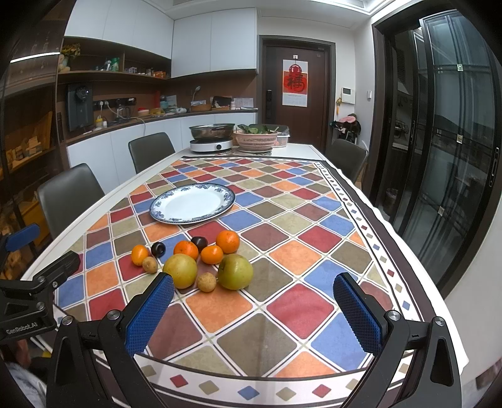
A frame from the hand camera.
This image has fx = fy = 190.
> Please tell me whether the blue-and-white plate or the green pear located at (236, 269) is farther from the camera.
the blue-and-white plate
> Planning a pinch grasp: is the green pear located at (236, 269) narrower than the 99 mm finger gap? (yes/no)
yes
